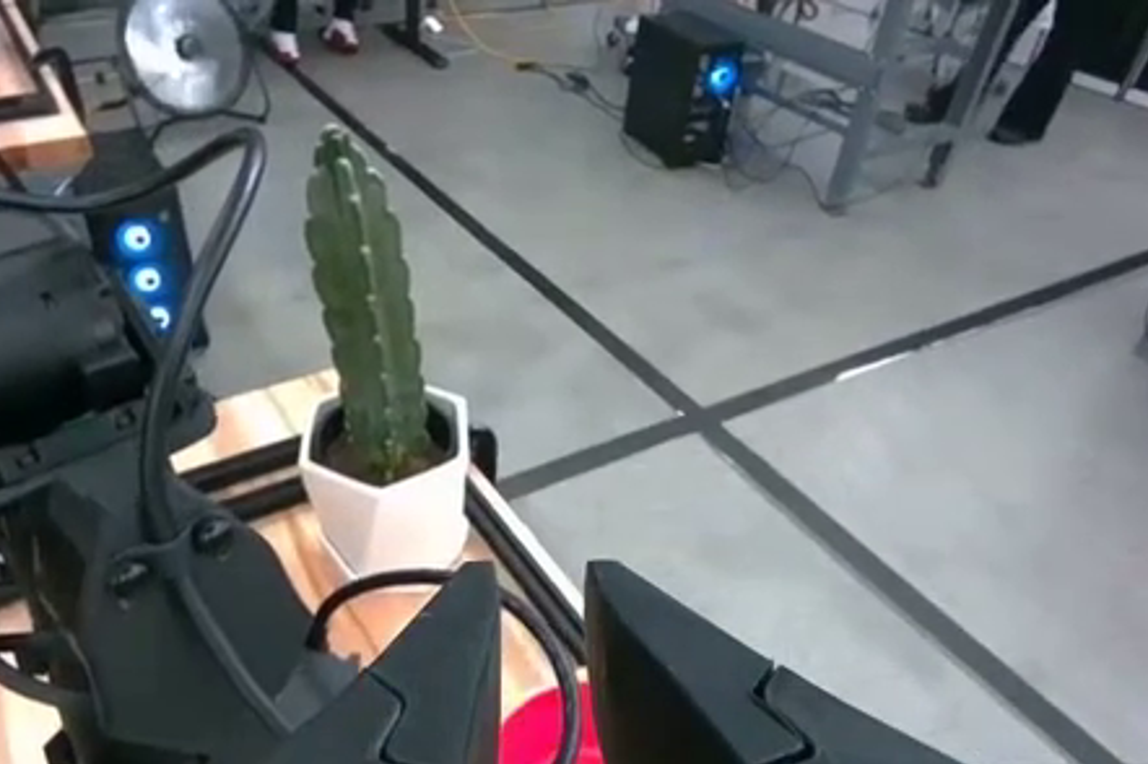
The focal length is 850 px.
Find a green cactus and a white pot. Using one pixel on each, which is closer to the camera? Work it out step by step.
Green cactus: pixel (354, 229), depth ≈ 55.8 cm
White pot: pixel (393, 528), depth ≈ 66.2 cm
Depths: 55.8 < 66.2
Closer: green cactus
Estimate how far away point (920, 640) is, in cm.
179.1
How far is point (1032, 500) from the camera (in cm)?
212.8
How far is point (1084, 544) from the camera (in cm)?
201.7
